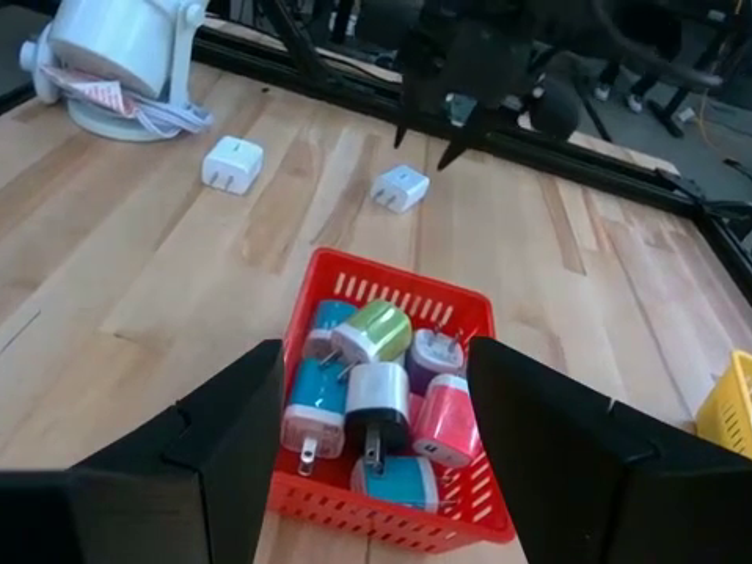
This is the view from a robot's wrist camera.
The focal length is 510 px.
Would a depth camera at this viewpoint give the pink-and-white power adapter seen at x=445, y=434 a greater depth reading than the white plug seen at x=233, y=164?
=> no
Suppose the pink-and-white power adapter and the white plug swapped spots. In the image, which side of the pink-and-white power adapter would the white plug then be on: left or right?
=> right
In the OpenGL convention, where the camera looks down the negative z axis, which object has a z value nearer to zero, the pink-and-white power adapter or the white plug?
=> the pink-and-white power adapter
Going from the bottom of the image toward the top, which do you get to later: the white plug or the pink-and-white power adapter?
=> the white plug
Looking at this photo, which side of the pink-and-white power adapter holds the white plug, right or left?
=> left
